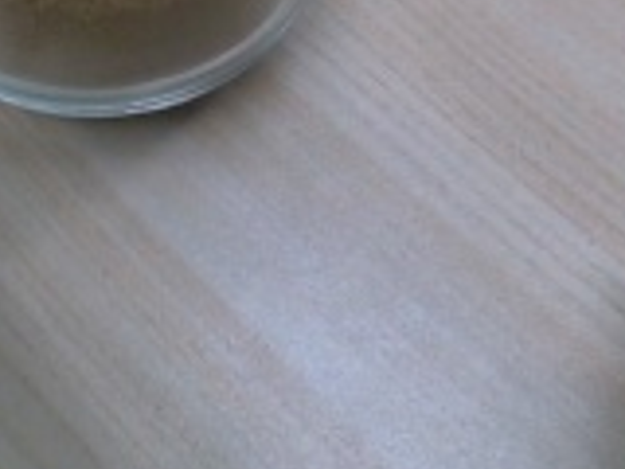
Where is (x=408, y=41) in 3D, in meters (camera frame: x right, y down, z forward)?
(0.016, -0.033, 0.147)

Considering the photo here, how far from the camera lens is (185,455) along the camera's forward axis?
113mm

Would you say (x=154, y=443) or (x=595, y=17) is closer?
(x=154, y=443)

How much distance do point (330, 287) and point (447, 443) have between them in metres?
0.026

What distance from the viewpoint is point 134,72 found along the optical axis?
121 millimetres

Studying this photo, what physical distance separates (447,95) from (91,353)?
71 mm

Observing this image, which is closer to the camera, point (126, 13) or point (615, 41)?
point (126, 13)

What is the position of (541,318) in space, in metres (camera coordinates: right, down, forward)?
(0.032, 0.012, 0.128)

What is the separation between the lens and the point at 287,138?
0.136 metres

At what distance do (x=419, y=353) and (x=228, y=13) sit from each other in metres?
0.056

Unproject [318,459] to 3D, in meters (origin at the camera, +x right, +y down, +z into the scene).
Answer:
(0.000, 0.030, 0.115)

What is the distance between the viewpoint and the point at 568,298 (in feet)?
0.428

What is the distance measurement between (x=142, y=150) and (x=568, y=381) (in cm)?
7.1

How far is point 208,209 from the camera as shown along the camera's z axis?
0.129 meters

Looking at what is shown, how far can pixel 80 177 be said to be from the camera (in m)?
0.128

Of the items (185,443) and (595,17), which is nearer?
(185,443)

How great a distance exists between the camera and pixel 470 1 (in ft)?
0.500

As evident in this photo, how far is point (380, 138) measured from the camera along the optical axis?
5.43 inches

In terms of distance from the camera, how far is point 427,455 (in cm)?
11.8

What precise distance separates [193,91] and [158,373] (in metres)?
0.044
